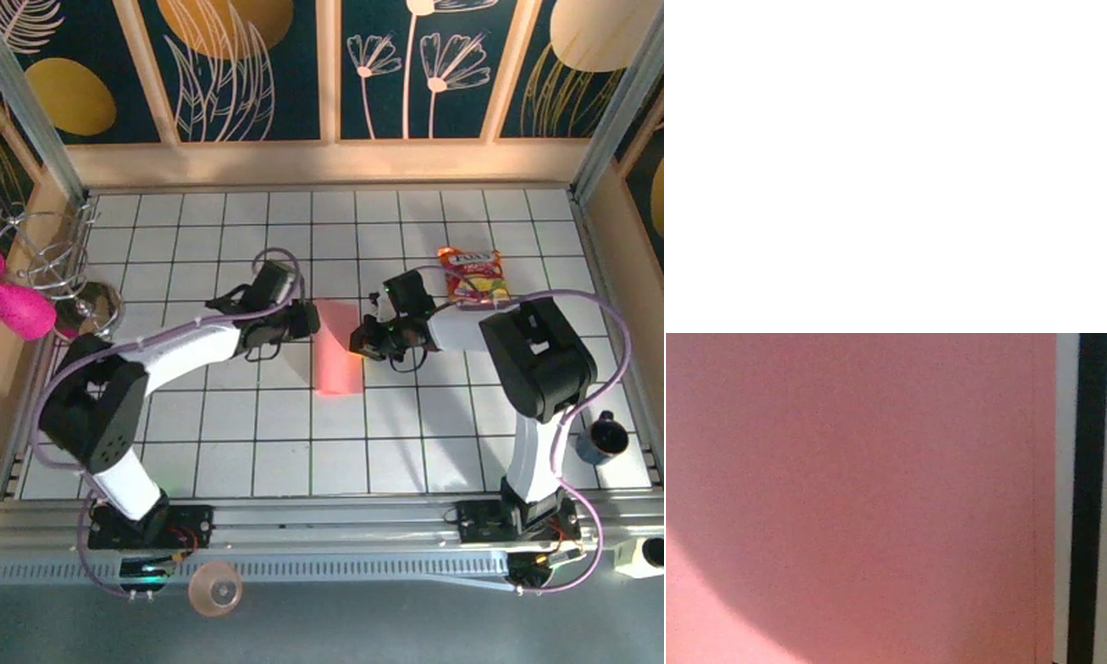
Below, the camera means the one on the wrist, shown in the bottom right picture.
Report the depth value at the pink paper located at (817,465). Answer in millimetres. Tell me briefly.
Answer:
In this image, the depth of the pink paper located at (817,465) is roughly 96 millimetres.
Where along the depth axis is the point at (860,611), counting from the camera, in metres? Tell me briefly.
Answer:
From the viewpoint of this photo, the point at (860,611) is 0.09 metres away.
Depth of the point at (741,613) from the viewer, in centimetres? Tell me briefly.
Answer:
The point at (741,613) has a depth from the camera of 13 centimetres.
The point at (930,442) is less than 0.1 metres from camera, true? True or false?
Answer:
True.
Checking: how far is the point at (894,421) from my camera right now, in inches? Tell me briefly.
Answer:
The point at (894,421) is at a depth of 3 inches.
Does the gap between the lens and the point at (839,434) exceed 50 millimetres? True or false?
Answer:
True.
